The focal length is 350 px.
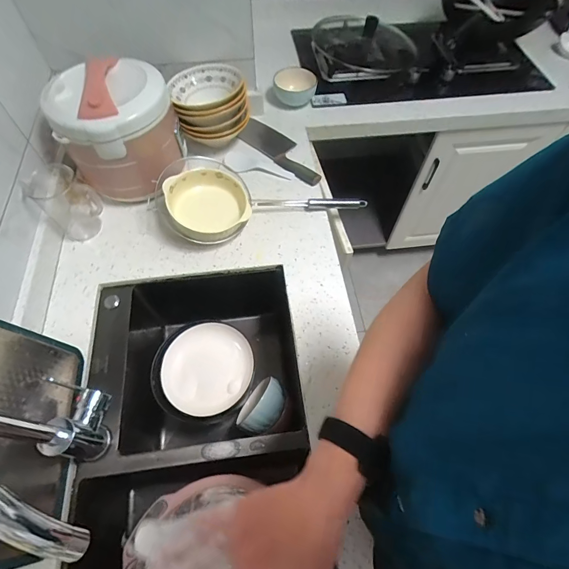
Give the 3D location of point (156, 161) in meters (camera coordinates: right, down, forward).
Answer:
(-0.279, -0.268, 0.758)

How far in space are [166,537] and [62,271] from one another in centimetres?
58.2

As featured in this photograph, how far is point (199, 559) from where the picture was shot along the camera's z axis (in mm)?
293

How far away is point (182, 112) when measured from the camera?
76.8 centimetres

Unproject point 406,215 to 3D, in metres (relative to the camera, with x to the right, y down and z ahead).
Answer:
(0.479, -0.271, 1.364)

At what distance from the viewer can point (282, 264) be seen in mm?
724

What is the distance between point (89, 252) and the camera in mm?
736

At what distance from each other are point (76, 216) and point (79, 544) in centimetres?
67.3

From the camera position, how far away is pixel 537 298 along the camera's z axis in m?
0.20

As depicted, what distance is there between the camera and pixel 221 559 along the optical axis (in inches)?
11.37

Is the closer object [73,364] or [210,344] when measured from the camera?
[73,364]

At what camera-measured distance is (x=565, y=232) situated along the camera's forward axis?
19.4 cm

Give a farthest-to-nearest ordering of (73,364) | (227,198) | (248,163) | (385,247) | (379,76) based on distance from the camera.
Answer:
(385,247)
(379,76)
(248,163)
(227,198)
(73,364)

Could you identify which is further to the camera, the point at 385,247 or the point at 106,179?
the point at 385,247

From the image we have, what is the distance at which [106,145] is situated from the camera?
64.4 cm

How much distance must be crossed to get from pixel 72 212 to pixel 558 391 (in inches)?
34.38

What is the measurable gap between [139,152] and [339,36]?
78.2 centimetres

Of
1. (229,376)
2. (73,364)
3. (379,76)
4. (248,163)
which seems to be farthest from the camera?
(379,76)

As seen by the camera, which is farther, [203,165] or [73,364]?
[203,165]

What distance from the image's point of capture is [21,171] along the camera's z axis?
652mm

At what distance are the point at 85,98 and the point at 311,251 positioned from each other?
1.645 ft

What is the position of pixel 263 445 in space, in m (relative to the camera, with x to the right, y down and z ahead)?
(-0.035, 0.261, 0.567)

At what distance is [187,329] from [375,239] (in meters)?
1.08
